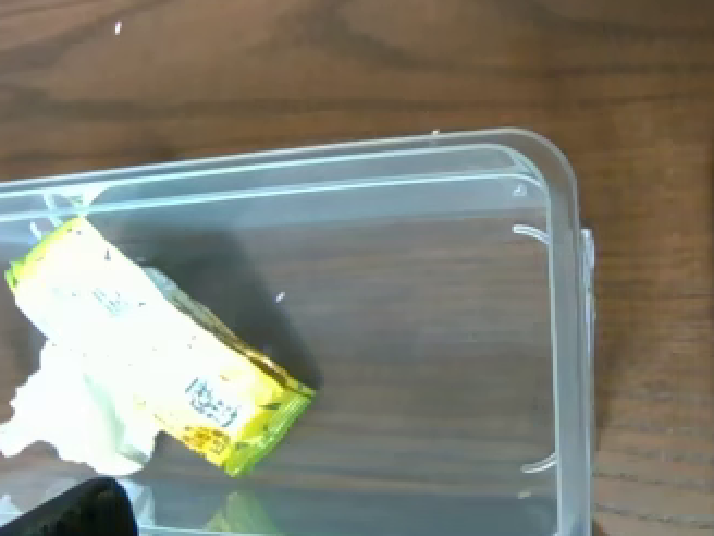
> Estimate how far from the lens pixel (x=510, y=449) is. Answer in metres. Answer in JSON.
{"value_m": 0.283}
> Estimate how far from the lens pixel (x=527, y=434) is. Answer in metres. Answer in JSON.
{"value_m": 0.280}
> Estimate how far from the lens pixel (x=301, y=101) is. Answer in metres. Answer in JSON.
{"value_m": 0.339}
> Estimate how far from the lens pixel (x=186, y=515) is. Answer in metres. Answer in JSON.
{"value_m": 0.346}
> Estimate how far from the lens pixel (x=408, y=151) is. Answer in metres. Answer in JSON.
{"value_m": 0.205}
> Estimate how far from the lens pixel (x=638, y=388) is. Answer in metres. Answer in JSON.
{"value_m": 0.262}
